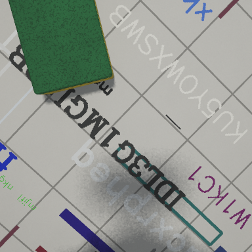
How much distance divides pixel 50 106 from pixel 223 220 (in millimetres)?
185

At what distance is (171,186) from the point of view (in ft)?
0.934

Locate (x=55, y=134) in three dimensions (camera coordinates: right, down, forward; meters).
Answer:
(-0.061, 0.008, 0.280)

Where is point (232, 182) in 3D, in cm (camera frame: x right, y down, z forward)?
(9.6, 5.1, 28.4)

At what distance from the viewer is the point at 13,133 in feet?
0.917

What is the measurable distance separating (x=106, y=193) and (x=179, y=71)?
0.409 feet

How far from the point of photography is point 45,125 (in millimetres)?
279

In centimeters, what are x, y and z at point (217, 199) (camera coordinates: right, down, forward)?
(8.2, 6.7, 28.6)

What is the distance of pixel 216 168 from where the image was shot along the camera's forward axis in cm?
28.3

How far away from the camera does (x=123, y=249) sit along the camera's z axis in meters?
0.291

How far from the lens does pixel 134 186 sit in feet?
0.934

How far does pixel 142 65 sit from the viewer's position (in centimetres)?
27.3

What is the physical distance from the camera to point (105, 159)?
0.282 m

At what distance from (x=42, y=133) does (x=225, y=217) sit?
0.180m

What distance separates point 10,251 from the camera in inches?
11.46
